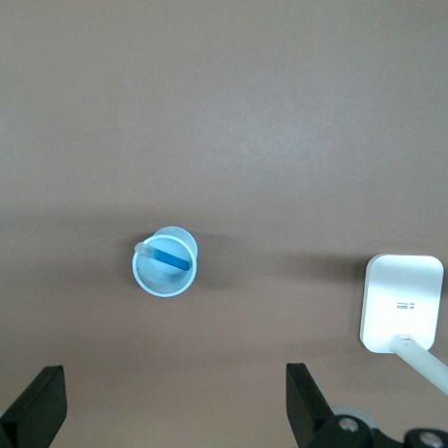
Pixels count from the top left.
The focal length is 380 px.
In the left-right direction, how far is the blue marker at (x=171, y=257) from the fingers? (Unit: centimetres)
To be in line with the blue marker at (x=171, y=257), the fingertips should slide 3 cm to the left.
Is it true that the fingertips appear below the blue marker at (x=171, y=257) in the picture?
Yes.
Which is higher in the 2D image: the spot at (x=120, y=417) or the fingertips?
The fingertips are higher in the 2D image.
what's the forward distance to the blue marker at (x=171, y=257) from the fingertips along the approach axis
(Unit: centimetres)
The approach-axis offset between the TCP and the blue marker at (x=171, y=257) is 42 cm.
